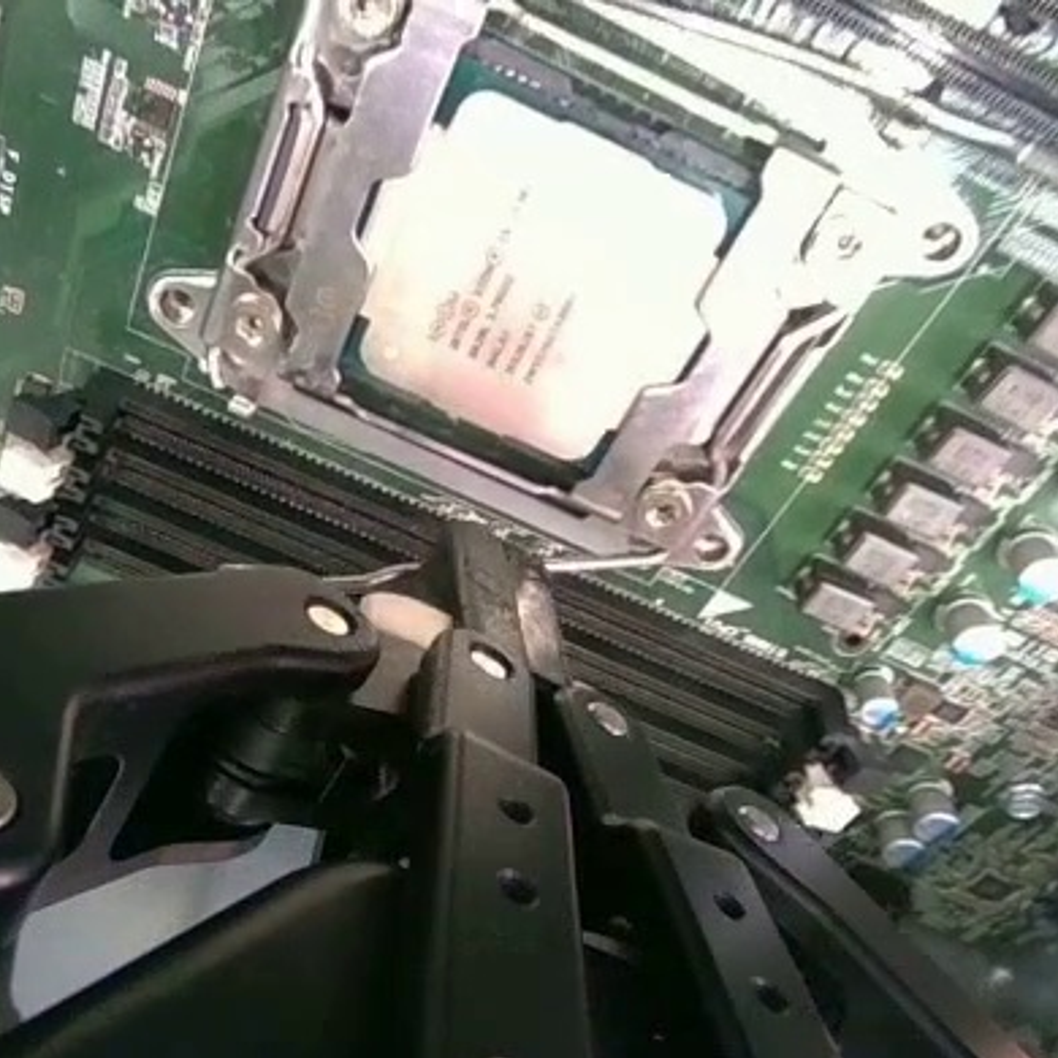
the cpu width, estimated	5 centimetres
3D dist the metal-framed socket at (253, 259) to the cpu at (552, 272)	4 centimetres
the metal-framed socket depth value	16 centimetres
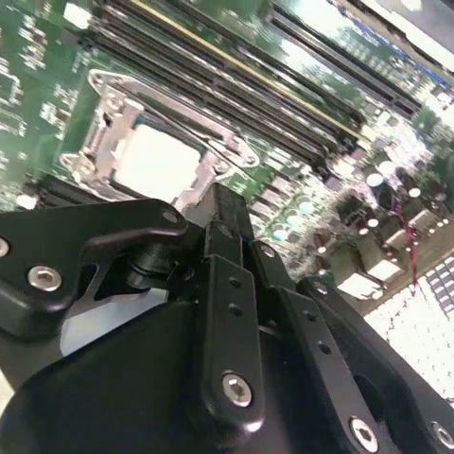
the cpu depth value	21 centimetres
